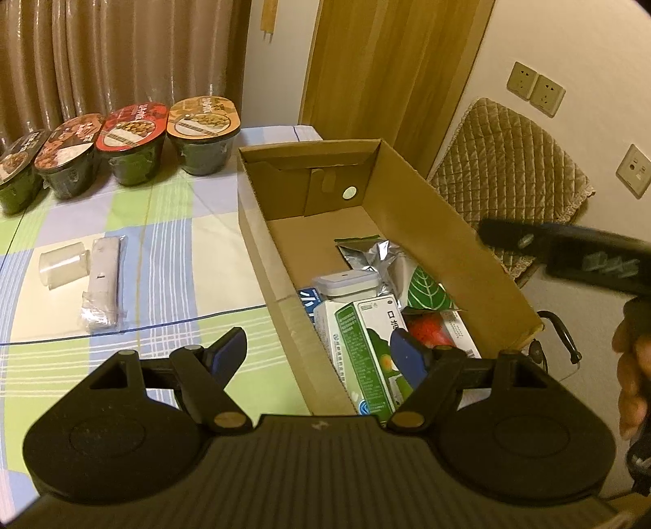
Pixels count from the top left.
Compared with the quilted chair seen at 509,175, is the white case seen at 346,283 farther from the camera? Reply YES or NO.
NO.
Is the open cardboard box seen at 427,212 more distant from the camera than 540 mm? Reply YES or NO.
NO.
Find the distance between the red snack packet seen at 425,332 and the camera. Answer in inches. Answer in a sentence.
The red snack packet seen at 425,332 has a depth from the camera of 12 in.
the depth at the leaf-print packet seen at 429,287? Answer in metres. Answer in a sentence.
In camera coordinates, the leaf-print packet seen at 429,287 has a depth of 0.32 m.
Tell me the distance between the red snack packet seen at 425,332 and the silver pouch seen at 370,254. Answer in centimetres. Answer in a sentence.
distance from the red snack packet seen at 425,332 to the silver pouch seen at 370,254 is roughly 12 cm
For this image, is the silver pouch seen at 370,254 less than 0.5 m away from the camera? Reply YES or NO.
YES.
